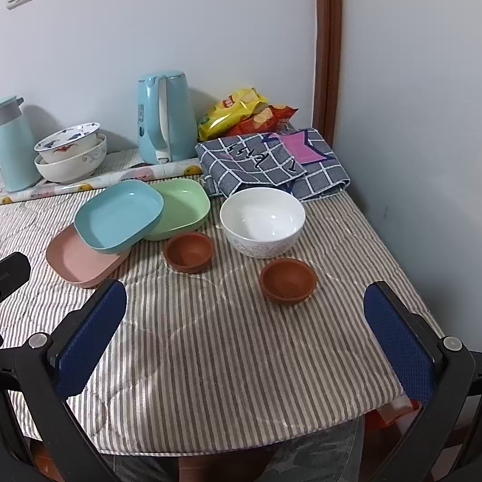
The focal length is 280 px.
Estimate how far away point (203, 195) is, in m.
0.492
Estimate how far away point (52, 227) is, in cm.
45.8
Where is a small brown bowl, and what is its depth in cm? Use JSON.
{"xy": [188, 251], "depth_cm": 40.5}
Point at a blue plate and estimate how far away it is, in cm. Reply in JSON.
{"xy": [125, 212], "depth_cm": 43.4}
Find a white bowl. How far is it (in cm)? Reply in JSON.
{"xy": [263, 221], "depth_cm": 44.2}
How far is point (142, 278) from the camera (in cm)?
37.6
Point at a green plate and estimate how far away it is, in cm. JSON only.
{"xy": [185, 210], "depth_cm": 49.9}
